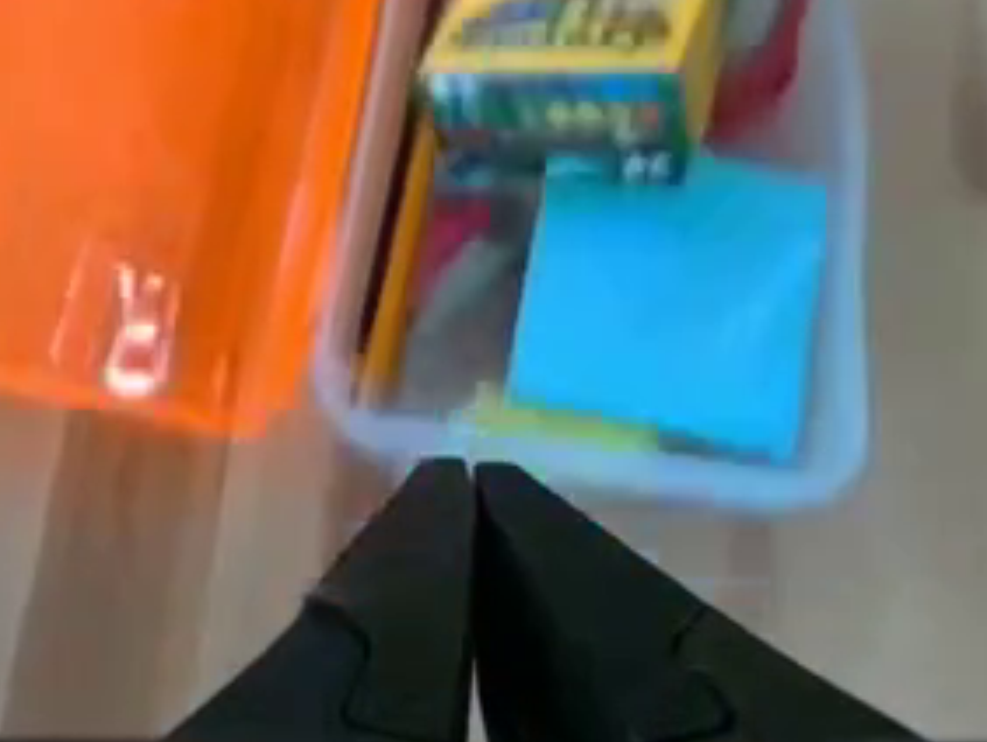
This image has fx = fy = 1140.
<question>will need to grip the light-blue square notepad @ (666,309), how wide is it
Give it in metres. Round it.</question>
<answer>roughly 0.08 m</answer>
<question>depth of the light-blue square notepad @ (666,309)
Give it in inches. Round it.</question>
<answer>12 in from the camera.</answer>
